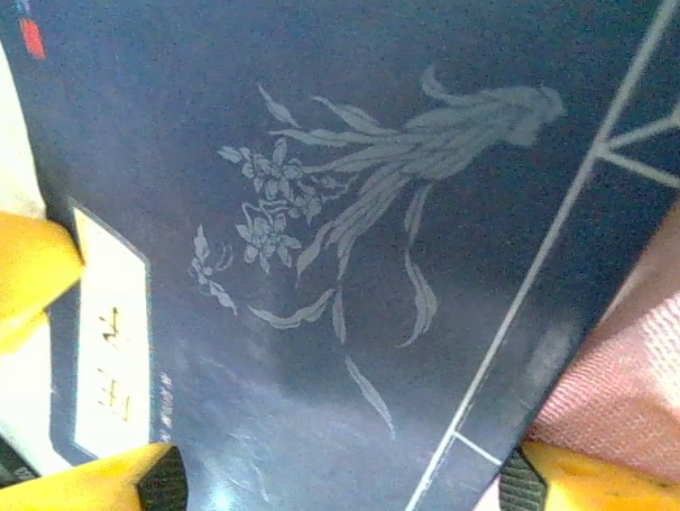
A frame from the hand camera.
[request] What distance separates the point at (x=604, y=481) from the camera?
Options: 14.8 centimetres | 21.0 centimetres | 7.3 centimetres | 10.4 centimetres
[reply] 7.3 centimetres
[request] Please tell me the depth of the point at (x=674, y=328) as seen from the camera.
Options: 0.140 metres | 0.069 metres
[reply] 0.069 metres
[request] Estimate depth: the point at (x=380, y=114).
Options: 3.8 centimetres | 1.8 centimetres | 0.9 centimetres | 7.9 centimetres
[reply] 7.9 centimetres
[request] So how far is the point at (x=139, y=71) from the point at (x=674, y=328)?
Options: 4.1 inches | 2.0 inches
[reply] 4.1 inches
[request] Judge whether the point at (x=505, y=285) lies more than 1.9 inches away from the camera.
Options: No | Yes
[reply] Yes
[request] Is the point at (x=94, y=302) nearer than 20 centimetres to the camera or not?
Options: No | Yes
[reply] Yes
